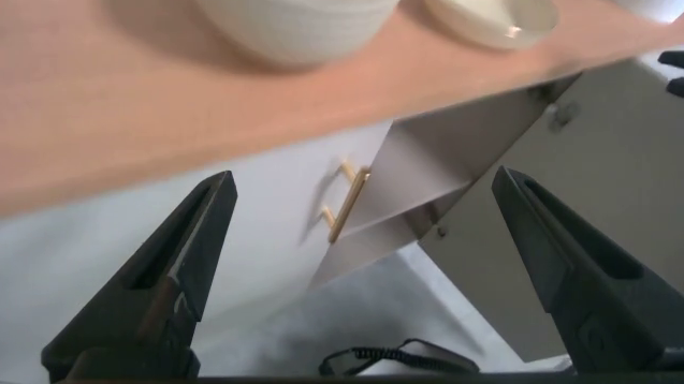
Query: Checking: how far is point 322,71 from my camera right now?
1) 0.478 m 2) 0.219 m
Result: 2
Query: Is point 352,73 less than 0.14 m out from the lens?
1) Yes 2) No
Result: 2
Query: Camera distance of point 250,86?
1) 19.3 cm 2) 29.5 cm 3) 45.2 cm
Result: 1
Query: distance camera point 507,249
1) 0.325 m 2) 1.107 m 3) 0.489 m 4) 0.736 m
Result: 4
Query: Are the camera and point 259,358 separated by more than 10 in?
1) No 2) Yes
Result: 2
